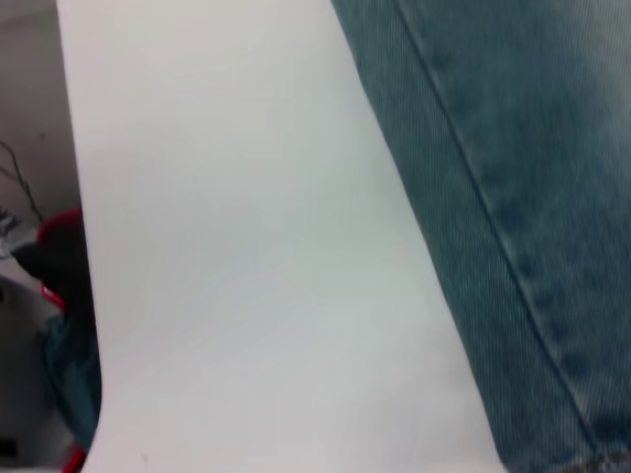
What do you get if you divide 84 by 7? 84 divided by 7 is 12.
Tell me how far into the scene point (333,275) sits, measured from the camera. 25.0cm
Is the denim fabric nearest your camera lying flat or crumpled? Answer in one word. Flat
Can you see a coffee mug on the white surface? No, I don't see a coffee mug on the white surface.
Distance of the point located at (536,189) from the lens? 24.3cm
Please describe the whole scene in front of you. A piece of blue denim with a stitched seam lies along the right side of a plain white surface. Past the surface's left edge, the background is blurry, with dark, red and bluish shapes and a thin dark cable against something pale.
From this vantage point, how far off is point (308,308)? 24.8cm
